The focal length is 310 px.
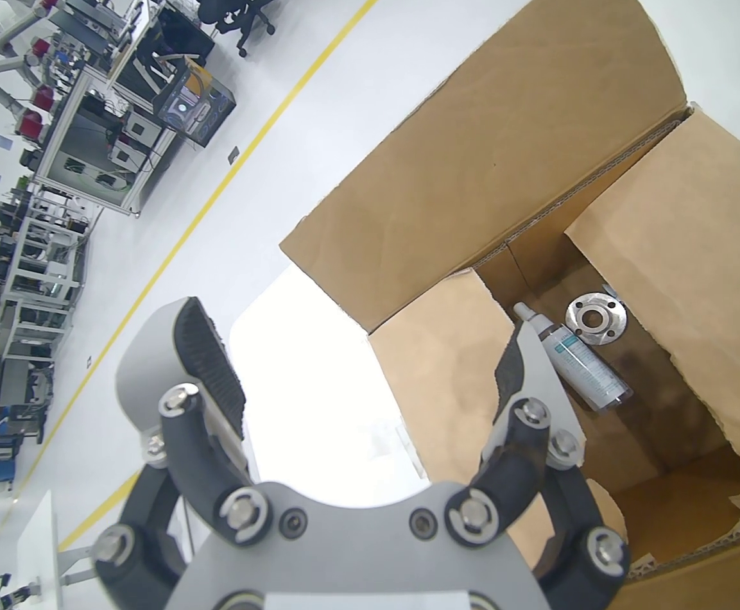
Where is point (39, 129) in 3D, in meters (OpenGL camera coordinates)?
(-2.834, 1.506, -2.309)

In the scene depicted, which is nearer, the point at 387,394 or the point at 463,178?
the point at 463,178

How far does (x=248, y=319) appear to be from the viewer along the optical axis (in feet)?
2.22

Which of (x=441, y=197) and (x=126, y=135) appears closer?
(x=441, y=197)

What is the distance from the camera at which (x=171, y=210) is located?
2518mm

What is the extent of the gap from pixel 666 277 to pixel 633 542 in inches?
7.32

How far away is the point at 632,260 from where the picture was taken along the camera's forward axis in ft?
0.77

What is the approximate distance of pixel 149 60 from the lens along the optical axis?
2.21 metres

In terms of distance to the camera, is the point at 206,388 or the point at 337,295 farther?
the point at 337,295

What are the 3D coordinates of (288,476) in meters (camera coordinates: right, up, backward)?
(-0.144, -0.303, -0.528)

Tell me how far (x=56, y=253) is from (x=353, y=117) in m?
4.48

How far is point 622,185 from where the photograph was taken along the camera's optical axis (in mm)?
235

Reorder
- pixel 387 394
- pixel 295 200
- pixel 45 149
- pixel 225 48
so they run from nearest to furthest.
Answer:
pixel 387 394 → pixel 295 200 → pixel 45 149 → pixel 225 48

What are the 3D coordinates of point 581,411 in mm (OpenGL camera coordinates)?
(227, -115, -326)

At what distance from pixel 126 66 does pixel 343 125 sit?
6.428 ft

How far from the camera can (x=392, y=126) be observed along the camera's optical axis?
4.610 ft

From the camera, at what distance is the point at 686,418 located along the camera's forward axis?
0.910 feet

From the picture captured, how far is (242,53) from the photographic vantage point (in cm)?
240.3

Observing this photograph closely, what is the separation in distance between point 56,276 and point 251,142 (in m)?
3.31

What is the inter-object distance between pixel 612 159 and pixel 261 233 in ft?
5.75

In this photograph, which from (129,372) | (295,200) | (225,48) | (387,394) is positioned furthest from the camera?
(225,48)

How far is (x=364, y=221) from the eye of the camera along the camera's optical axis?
0.26 metres

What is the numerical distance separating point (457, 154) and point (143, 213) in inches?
140.88
